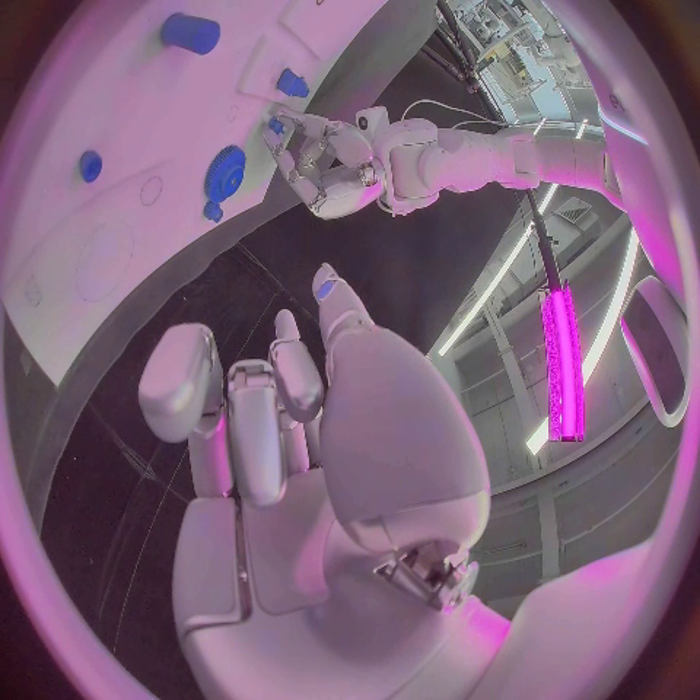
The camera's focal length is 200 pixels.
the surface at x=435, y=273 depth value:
1.104 metres
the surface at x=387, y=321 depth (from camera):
1.216 metres
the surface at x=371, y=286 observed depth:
1.107 metres
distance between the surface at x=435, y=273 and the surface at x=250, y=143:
1.160 metres
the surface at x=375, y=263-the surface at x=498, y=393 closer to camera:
the surface at x=375, y=263
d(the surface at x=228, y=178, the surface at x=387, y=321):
1.121 metres
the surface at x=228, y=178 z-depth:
0.172 metres
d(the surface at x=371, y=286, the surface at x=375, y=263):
0.112 metres
